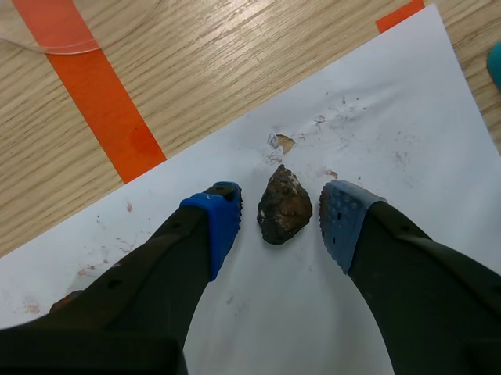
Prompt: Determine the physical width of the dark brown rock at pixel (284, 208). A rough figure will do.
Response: 21 millimetres

